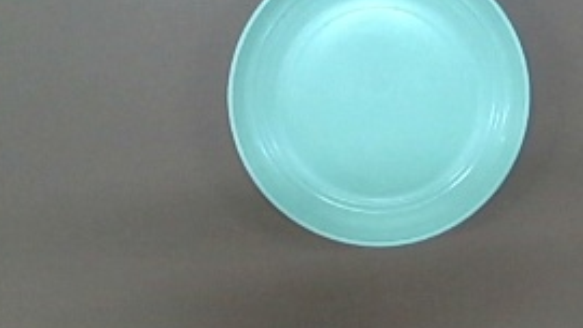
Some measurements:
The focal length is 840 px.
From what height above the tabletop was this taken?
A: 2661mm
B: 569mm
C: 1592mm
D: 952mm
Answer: B
